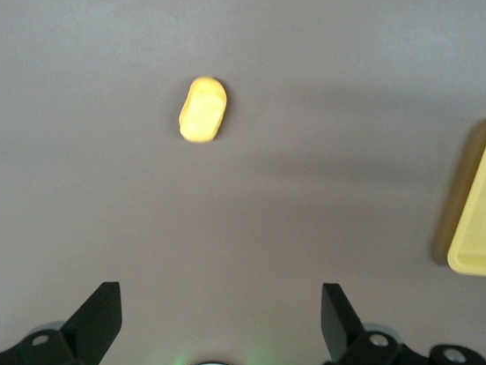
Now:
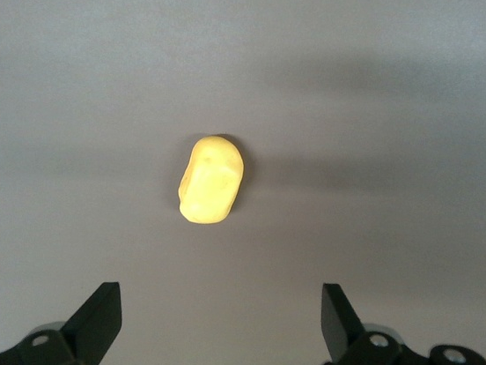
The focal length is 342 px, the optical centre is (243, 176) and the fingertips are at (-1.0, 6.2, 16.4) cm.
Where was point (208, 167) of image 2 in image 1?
[202, 96]
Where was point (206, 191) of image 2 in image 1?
[200, 114]
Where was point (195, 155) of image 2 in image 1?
[192, 88]
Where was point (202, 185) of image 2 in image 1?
[197, 109]
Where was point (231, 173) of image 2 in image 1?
[219, 101]
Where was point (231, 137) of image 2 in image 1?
[219, 80]
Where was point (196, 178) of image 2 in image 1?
[193, 105]
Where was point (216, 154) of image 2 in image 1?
[208, 87]
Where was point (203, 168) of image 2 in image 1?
[198, 97]
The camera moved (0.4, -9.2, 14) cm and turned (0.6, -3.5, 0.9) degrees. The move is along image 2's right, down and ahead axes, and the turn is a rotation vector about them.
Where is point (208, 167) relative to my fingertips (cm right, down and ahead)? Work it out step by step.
Same point in image 1: (202, 96)
Lens distortion: small
With the camera's turn undone = (202, 96) rotated by (-0.6, 3.5, -0.9) degrees = (222, 101)
Parallax in y = 101 - 167 = -66 px
Pixels from centre = 101 - 176 = -75 px
Depth = (focal length * move down - pixels from centre * move ahead) / parallax = (342 * (-9.2) - (-75) * 14) / (-66) = (-3146.4 - (-1050)) / (-66) = -2096.4 / (-66) = 31.8 cm
Right of the camera = (x - centre x) * depth / focal length = (208 - 243) * 31.8 / 342 = -3.3 cm
Down from the camera = (y - centre y) * depth / focal length = (167 - 176) * 31.8 / 342 = -0.8 cm
Offset = (right, down, depth) - fingertips = (-3.3, -0.8, 31.8) - (-1.0, 6.2, 16.4) = (-2.3, -7.0, 15.4) cm
If I closed now, would that point be between the fingertips? no
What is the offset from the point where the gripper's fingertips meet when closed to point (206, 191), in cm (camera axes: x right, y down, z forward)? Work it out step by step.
Same point in image 1: (200, 114)
Lens distortion: small
With the camera's turn undone = (200, 114) rotated by (-0.6, 3.5, -0.9) degrees = (220, 119)
Parallax in y = 119 - 191 = -72 px
Pixels from centre = 119 - 176 = -57 px
Depth = (focal length * move down - pixels from centre * move ahead) / parallax = (342 * (-9.2) - (-57) * 14) / (-72) = (-3146.4 - (-798)) / (-72) = -2348.4 / (-72) = 32.6 cm
Right of the camera = (x - centre x) * depth / focal length = (206 - 243) * 32.6 / 342 = -3.5 cm
Down from the camera = (y - centre y) * depth / focal length = (191 - 176) * 32.6 / 342 = 1.4 cm
Offset = (right, down, depth) - fingertips = (-3.5, 1.4, 32.6) - (-1.0, 6.2, 16.4) = (-2.5, -4.8, 16.2) cm
If I closed now, would that point be between the fingertips? no
